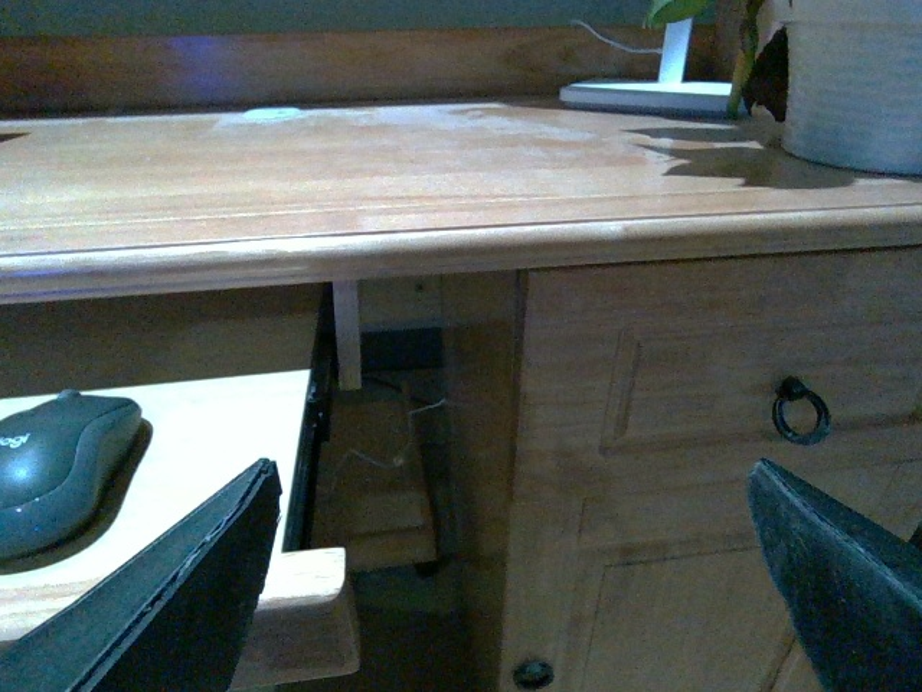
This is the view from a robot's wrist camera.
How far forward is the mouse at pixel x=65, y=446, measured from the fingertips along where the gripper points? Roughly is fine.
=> 10 centimeters.
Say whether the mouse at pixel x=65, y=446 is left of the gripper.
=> Yep.
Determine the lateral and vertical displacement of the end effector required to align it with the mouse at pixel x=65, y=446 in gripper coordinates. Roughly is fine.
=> 17 centimeters left, 8 centimeters down.
